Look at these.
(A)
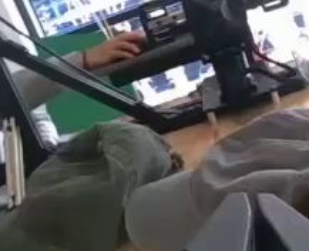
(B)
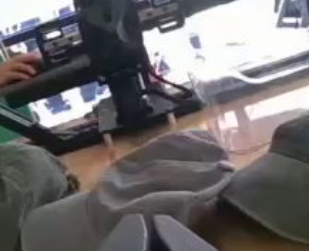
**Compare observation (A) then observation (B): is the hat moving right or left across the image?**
Left.

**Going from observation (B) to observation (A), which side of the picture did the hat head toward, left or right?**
Right.

